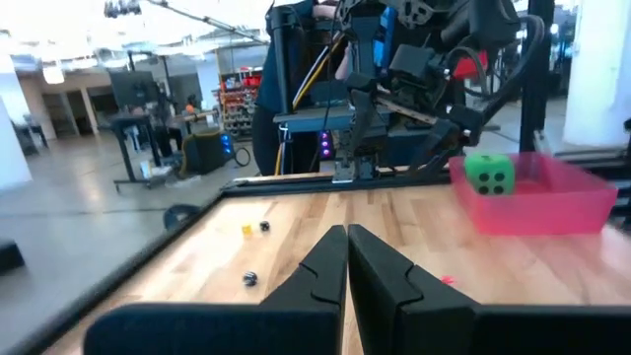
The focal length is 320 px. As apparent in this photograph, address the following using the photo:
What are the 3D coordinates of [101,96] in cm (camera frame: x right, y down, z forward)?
(-357.8, -138.8, 521.1)

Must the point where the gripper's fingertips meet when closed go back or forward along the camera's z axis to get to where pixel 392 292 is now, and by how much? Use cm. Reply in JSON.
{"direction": "back", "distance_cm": 4.6}

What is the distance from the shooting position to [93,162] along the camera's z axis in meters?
5.40

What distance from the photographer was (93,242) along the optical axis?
284.7 cm

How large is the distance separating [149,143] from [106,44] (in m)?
1.77

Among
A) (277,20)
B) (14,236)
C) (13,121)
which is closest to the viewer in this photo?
(277,20)

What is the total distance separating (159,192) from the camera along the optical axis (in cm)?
409.5

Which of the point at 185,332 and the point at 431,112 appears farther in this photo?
the point at 431,112

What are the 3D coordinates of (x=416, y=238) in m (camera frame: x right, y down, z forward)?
(0.158, 0.093, 0.511)

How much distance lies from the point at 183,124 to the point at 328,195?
4317 mm

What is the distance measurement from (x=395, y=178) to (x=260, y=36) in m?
4.74

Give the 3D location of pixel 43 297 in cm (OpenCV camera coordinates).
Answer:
(-180.8, 77.1, 208.3)

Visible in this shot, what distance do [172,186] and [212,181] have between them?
55.6 centimetres

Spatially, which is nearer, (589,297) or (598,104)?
(589,297)

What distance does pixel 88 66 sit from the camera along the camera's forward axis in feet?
16.04

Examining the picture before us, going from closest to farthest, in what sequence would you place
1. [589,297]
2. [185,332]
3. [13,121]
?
[185,332]
[589,297]
[13,121]

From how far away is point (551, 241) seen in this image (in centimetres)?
45.7

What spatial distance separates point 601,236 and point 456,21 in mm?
369

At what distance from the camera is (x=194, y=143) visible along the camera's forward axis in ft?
13.80

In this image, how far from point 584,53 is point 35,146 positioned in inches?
301.09

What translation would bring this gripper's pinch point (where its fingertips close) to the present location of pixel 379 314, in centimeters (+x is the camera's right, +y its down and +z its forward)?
(0.4, 1.1, -3.8)

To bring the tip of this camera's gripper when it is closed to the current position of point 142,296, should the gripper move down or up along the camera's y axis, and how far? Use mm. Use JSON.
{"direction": "down", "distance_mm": 141}

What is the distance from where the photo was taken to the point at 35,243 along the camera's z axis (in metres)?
2.96

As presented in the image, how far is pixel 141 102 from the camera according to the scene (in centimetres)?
396.6

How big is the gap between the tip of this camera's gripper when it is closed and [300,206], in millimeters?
600

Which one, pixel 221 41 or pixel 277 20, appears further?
pixel 221 41

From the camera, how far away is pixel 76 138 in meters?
5.34
